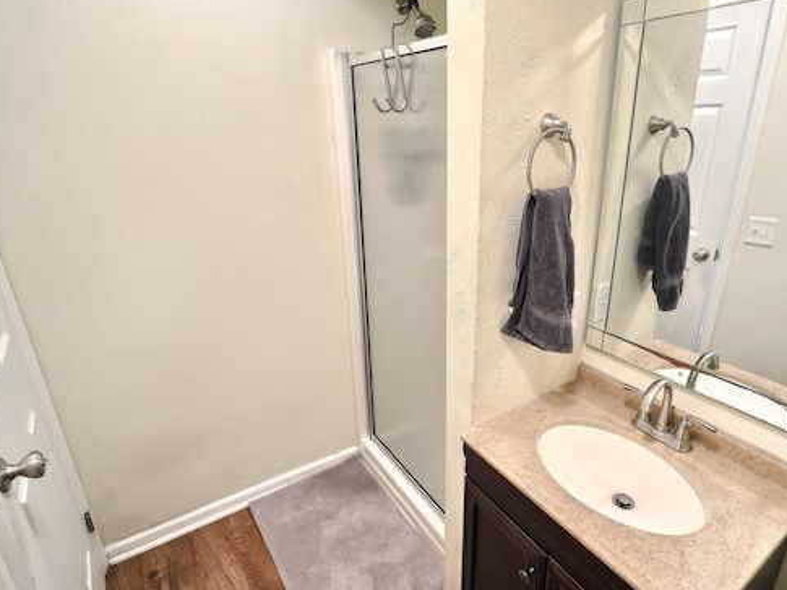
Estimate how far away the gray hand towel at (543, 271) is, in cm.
103.1
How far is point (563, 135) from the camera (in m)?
0.999
